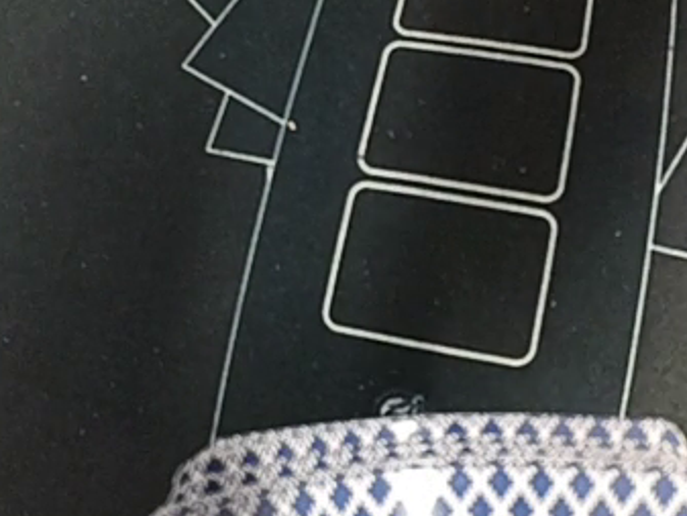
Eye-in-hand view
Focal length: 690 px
Find the distance between the spot at pixel (661, 372) and the camera. Answer: Around 12.9 centimetres
I'm checking: the spot at pixel (58, 221) further than 40 centimetres from the camera? Answer: Nope
Tell me the distance from the viewpoint to the spot at pixel (217, 357). Answer: Around 15.3 centimetres
Tell me the distance from the camera to the spot at pixel (186, 504). Answer: Around 6.4 centimetres
Range to the spot at pixel (149, 249)? Answer: Around 16.3 centimetres
Give the depth of the spot at pixel (135, 102) relative to the camera. Answer: Around 17.2 centimetres
What distance is the spot at pixel (476, 382) from the camera at? Answer: Around 13.8 centimetres
Length of the straight line joining the spot at pixel (149, 249) and the spot at pixel (135, 102)? Answer: Around 4.0 centimetres
